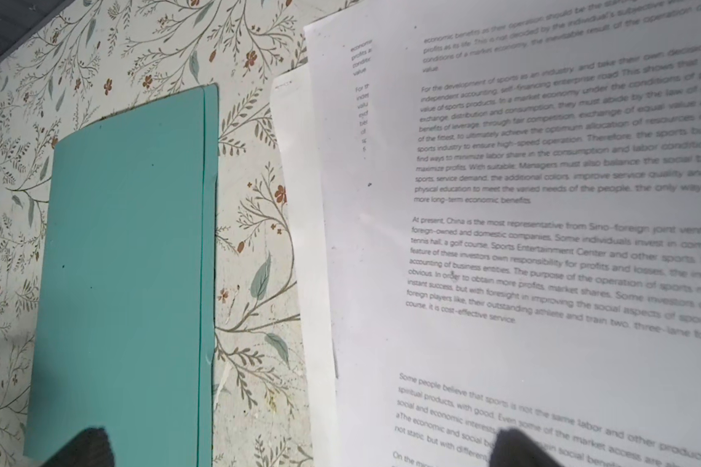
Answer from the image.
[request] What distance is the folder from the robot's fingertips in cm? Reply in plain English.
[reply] That's about 32.9 cm.
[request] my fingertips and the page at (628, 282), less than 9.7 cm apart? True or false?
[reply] false
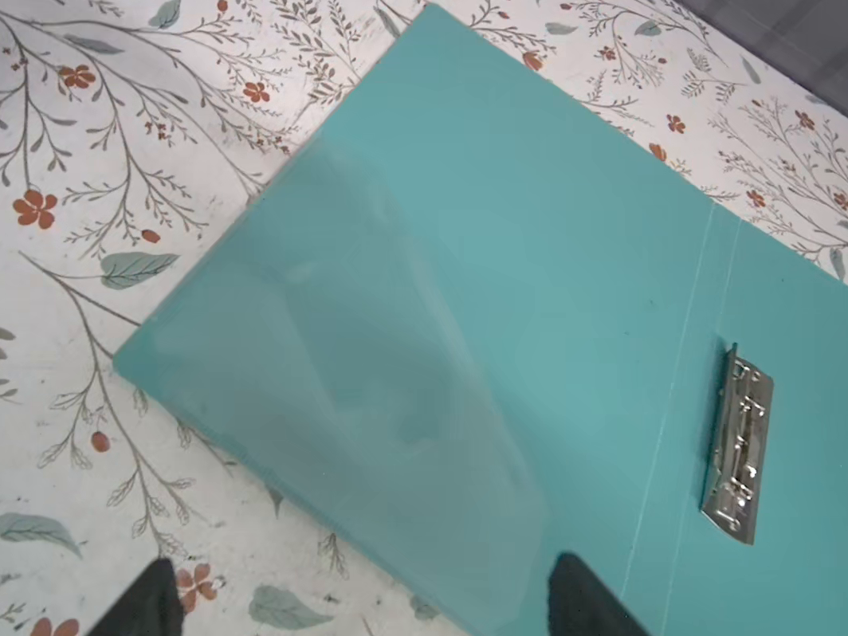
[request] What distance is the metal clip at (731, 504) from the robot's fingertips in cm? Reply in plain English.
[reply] That's about 25.9 cm.
